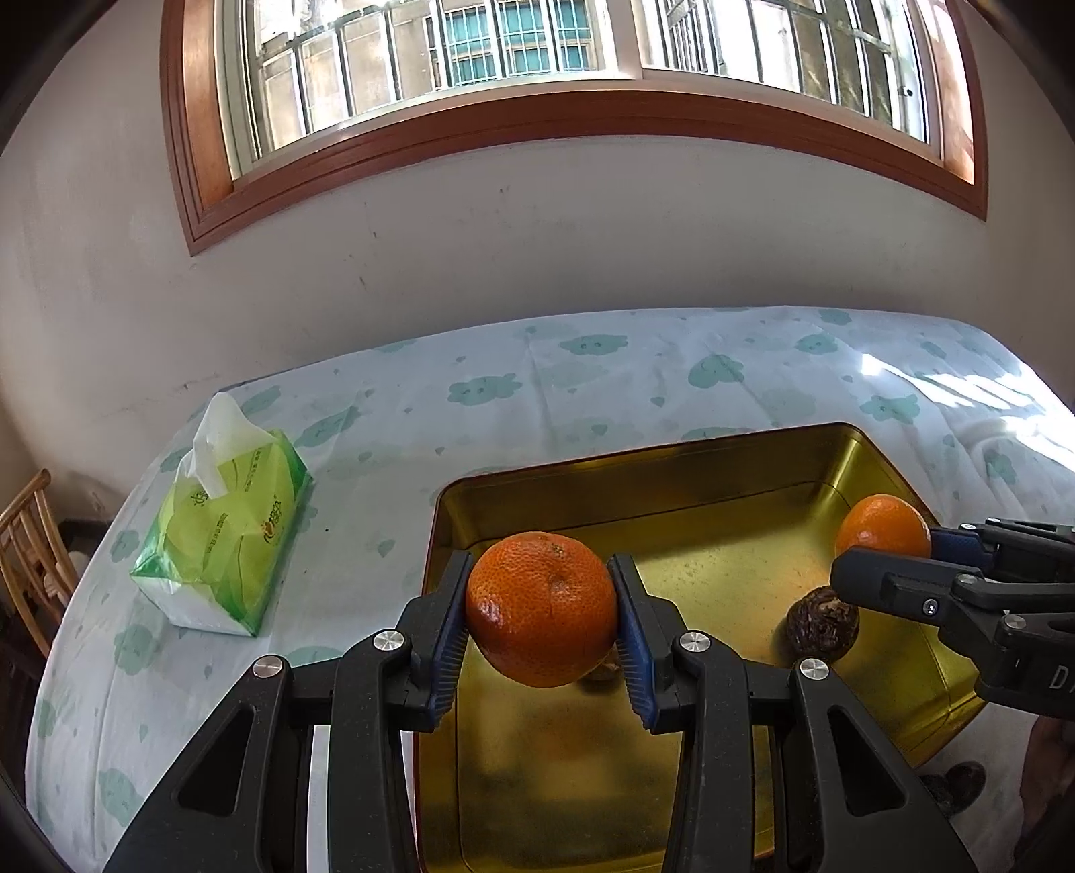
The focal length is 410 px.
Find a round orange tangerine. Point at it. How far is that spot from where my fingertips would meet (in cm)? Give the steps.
Where the fingertips would meet: pixel (538, 562), depth: about 13.1 cm
Round orange tangerine: pixel (541, 608), depth: about 8.9 cm
Ahead = object depth - fingertip depth = 8.9 - 13.1 = -4.2 cm
Right of the fingertips: about 0.1 cm
Down from the fingertips: about 0.0 cm
Total distance = sqrt(ahead^2 + right^2 + down^2) = sqrt((-4.2)^2 + 0.1^2 + 0.0^2) = 4.2 cm
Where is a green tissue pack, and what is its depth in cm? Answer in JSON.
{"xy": [226, 531], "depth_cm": 18.3}
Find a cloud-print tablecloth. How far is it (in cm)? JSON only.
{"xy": [605, 377], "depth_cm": 35.0}
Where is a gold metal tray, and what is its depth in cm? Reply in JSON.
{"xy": [672, 471], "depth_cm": 20.6}
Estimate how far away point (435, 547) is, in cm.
16.8
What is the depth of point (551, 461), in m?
0.27
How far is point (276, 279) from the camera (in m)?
0.53
